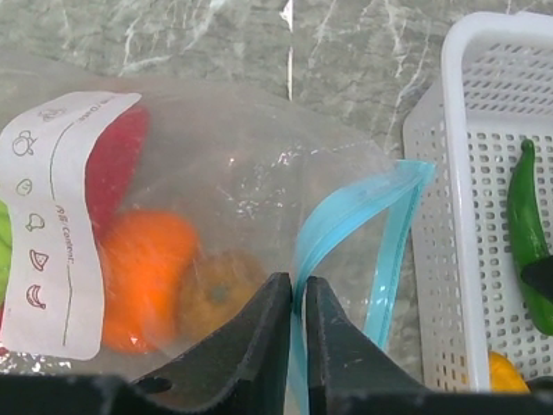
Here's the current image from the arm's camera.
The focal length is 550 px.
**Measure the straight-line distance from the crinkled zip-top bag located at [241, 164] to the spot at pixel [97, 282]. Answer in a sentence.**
It comes to 0.163 m.

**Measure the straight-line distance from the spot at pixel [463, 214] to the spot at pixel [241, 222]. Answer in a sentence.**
It comes to 0.141 m.

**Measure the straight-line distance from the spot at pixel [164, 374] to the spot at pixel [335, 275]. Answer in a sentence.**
It comes to 0.305 m.

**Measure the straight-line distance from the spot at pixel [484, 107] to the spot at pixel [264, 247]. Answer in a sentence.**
It comes to 0.211 m.

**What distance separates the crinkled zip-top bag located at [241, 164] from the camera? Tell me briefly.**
0.365 m or so.

